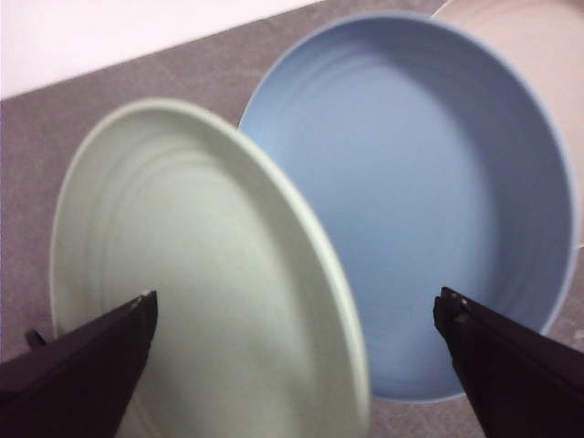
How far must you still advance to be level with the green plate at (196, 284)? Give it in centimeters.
5.1 centimeters

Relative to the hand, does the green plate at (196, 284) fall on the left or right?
Left

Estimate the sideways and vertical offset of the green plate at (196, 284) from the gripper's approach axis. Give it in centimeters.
Left by 4.6 centimeters, down by 2.2 centimeters

